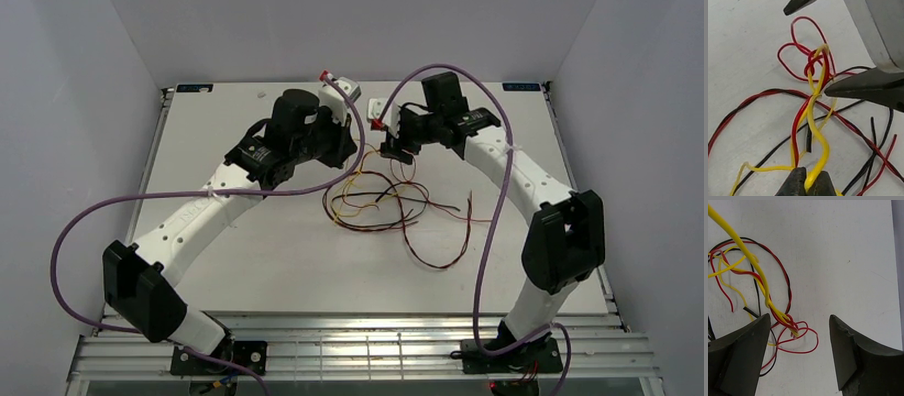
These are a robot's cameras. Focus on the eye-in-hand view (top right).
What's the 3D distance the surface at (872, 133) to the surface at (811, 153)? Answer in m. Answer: Straight line: 0.081 m.
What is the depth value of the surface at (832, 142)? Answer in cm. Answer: It's 41.4 cm away.
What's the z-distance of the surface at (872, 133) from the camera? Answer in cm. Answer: Close to 42.3 cm.
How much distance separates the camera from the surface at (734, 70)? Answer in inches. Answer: It's 16.9 in away.
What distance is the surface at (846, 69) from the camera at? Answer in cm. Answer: Looks like 44.4 cm.
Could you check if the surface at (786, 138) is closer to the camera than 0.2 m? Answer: No.
